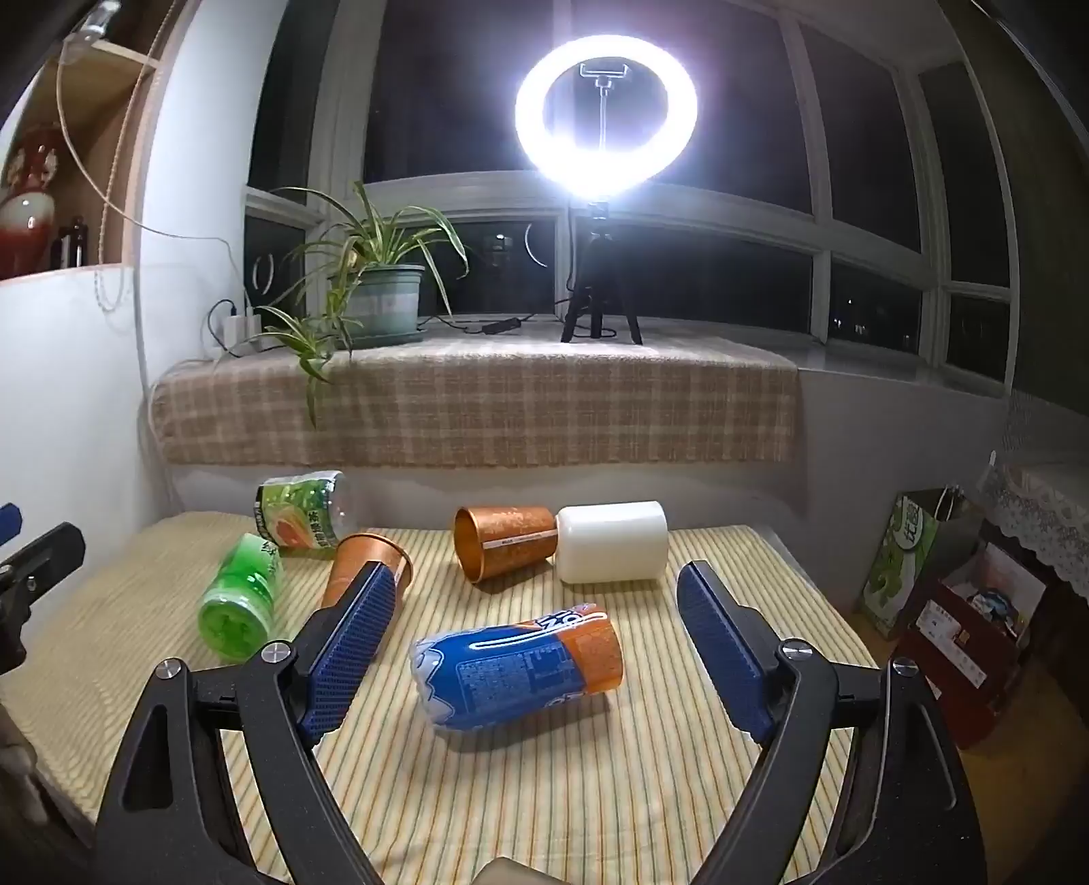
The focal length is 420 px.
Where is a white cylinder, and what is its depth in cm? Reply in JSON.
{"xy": [606, 542], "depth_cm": 34.6}
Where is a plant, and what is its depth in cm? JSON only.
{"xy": [368, 237], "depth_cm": 51.0}
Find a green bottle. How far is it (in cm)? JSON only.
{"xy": [239, 600], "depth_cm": 23.3}
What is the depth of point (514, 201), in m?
1.01
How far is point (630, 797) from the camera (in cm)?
17.2
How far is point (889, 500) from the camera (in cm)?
52.1
